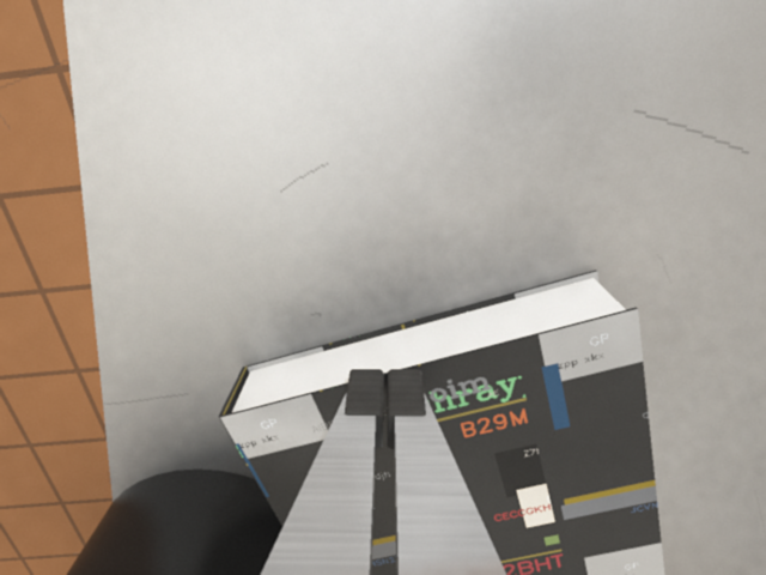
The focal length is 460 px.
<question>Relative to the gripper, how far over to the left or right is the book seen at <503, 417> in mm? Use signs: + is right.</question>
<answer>35</answer>
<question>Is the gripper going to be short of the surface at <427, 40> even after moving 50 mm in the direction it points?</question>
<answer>no</answer>
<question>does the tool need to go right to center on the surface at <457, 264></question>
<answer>yes</answer>
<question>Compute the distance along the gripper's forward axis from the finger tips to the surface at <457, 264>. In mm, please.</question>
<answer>29</answer>
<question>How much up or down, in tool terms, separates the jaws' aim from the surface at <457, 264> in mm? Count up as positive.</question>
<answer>25</answer>
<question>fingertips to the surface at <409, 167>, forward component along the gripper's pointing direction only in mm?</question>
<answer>28</answer>
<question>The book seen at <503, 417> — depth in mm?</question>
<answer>137</answer>
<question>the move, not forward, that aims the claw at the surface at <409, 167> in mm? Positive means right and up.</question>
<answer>7, 55</answer>
